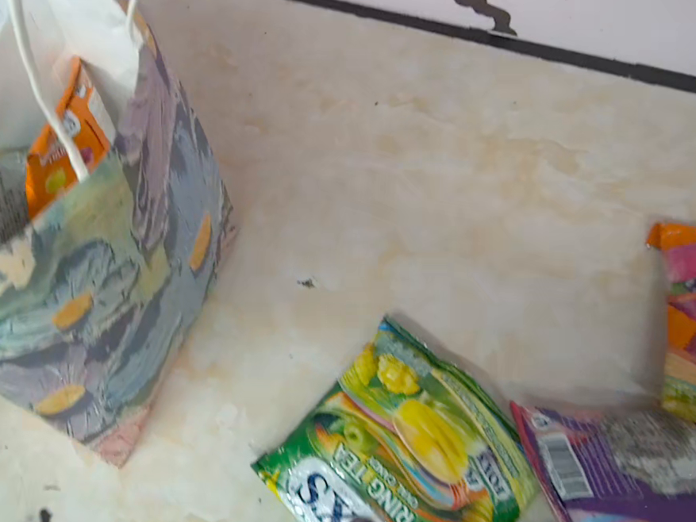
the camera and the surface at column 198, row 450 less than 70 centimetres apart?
yes
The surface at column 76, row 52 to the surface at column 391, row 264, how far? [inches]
11.3 inches
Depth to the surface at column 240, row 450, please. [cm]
38.3 centimetres
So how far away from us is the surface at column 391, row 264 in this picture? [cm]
45.8 centimetres
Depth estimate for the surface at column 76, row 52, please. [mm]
342 millimetres
